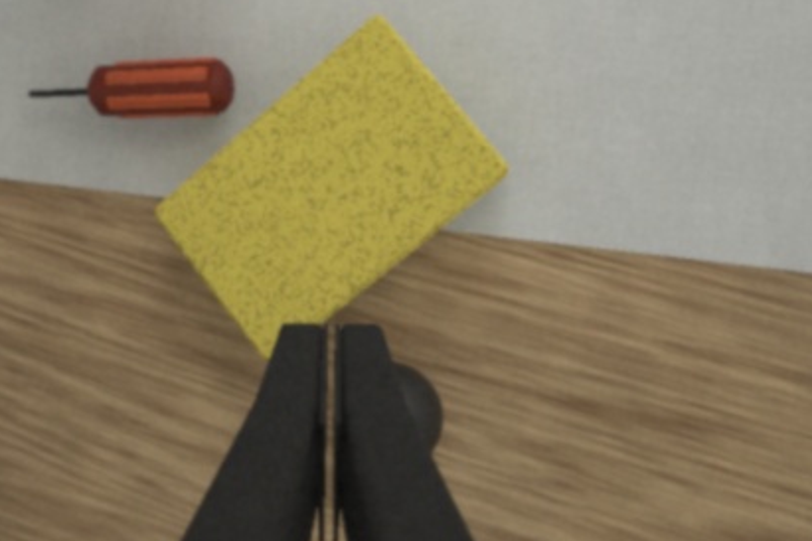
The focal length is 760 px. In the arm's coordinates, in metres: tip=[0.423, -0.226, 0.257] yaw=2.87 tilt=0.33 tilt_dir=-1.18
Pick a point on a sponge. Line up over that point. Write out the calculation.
Sponge: pixel (330, 186)
Spot straight below the gripper: (420, 269)
Gap right in the image: about -0.030 m
Gap up in the image: about 0.032 m
Image right, in the arm's axes = (cos(yaw), sin(yaw)) = (cos(2.87), sin(2.87)) = (-0.963, 0.268)
Image up, in the arm's axes = (-sin(yaw), cos(yaw)) = (-0.268, -0.963)
Move = gap right * image right + gap up * image up = -0.030 * (-0.963, 0.268) + 0.032 * (-0.268, -0.963) = (0.020, -0.039) m
Target = tip + move = (0.423, -0.226) + (0.020, -0.039) = (0.443, -0.265) m
Length of the move = sqrt(0.020^2 + (-0.039)^2) = 0.044 m
Lined up to begin with (within 0.02 m)? 0.044 >= 0.02, so no
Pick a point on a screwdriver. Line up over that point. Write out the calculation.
Screwdriver: pixel (157, 87)
Spot straight below the gripper: (420, 269)
Gap right in the image: about -0.100 m
Gap up in the image: about 0.069 m
Image right, in the arm's axes = (cos(yaw), sin(yaw)) = (cos(2.87), sin(2.87)) = (-0.963, 0.268)
Image up, in the arm's axes = (-sin(yaw), cos(yaw)) = (-0.268, -0.963)
Move = gap right * image right + gap up * image up = -0.100 * (-0.963, 0.268) + 0.069 * (-0.268, -0.963) = (0.078, -0.093) m
Target = tip + move = (0.423, -0.226) + (0.078, -0.093) = (0.501, -0.319) m
Length of the move = sqrt(0.078^2 + (-0.093)^2) = 0.121 m
Lined up to begin with (within 0.02 m)? 0.121 >= 0.02, so no
